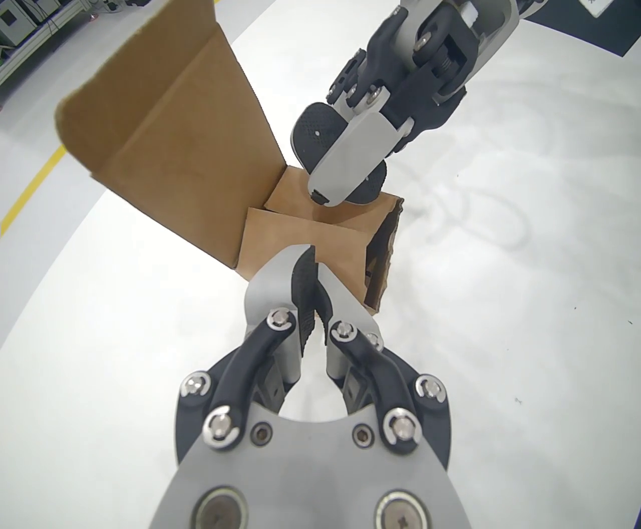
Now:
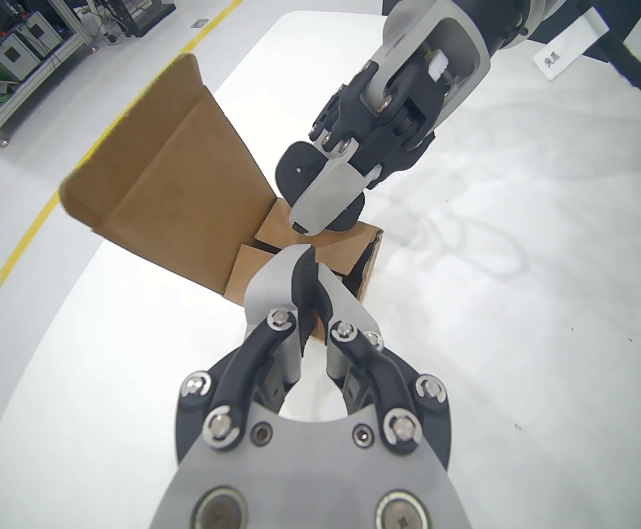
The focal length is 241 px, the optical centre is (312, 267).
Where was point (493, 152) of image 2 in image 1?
[504, 130]
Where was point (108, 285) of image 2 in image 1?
[103, 245]
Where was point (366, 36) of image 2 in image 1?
[381, 8]
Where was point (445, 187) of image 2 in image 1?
[455, 161]
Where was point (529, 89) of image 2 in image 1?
[542, 73]
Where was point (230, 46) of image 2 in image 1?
[235, 19]
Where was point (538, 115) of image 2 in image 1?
[549, 98]
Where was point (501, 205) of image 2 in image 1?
[509, 183]
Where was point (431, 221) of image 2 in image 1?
[440, 194]
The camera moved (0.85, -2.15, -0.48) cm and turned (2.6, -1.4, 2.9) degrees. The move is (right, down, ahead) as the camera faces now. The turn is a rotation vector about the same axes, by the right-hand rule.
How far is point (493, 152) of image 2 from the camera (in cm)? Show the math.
Same point in image 1: (504, 130)
Lens distortion: too large to triangulate
Estimated depth: about 25.4 cm
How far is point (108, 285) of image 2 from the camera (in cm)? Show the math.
Same point in image 1: (103, 245)
Lens distortion: too large to triangulate
Estimated depth: about 26.7 cm
